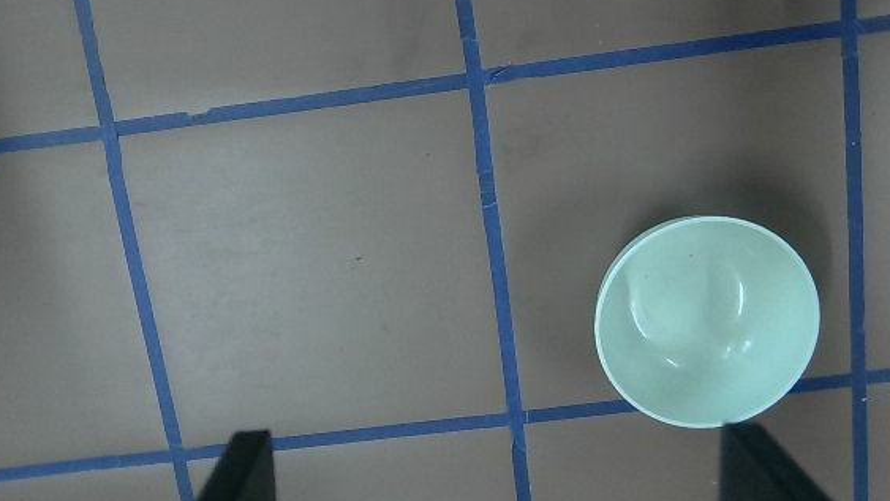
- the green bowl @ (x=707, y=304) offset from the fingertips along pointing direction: 32.7 cm
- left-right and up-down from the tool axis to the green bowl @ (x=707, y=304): 16.7 cm right, 6.3 cm down
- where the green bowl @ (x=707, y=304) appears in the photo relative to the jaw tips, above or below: above
